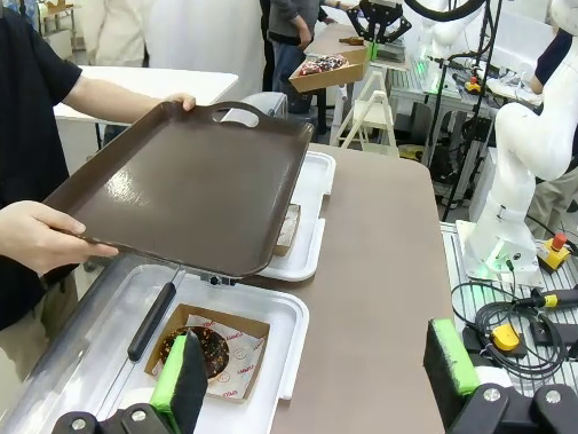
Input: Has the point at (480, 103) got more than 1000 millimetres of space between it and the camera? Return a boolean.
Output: true
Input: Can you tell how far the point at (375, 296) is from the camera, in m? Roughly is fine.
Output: 0.69 metres
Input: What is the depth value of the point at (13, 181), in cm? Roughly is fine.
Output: 52 centimetres
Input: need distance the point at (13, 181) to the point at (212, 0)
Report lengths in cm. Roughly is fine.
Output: 271 centimetres
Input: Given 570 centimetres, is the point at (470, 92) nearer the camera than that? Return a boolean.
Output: true
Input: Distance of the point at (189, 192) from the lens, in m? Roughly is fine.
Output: 0.56 metres
